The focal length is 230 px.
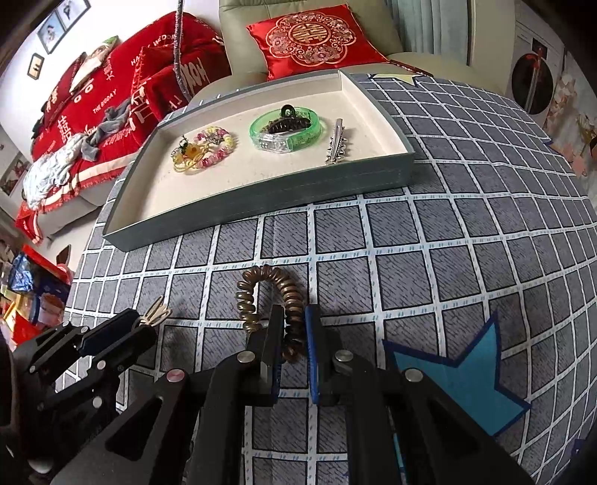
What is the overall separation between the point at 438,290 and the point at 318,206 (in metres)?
0.107

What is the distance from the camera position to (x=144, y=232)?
0.583ft

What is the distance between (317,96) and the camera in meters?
0.263

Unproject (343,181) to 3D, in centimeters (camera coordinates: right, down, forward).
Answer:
(3.6, -5.2, 15.5)

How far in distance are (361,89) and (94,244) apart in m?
0.393

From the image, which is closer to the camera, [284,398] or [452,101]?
[284,398]

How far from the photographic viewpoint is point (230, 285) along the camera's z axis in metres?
0.158

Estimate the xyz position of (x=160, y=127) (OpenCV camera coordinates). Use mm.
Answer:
(-206, -199, 276)

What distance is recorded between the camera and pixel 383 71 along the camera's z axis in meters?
0.463

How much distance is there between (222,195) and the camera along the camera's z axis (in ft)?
0.509

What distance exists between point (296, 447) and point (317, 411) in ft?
0.090

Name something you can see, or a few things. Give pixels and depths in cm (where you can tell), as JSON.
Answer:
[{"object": "bronze spiral hair tie", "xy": [275, 294]}, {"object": "green bangle", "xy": [285, 130]}, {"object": "cream hair clip", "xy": [157, 312], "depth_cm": 14.6}, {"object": "silver hair clip", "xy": [337, 143], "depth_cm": 19.0}, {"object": "grey tray", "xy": [231, 208], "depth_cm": 16.9}]

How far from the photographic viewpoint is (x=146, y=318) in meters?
0.143

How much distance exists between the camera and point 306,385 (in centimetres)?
11.8

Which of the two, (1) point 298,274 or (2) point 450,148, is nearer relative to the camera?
(1) point 298,274

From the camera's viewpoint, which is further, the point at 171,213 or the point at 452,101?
the point at 452,101

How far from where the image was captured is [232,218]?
181 millimetres

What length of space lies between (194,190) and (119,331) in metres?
0.152
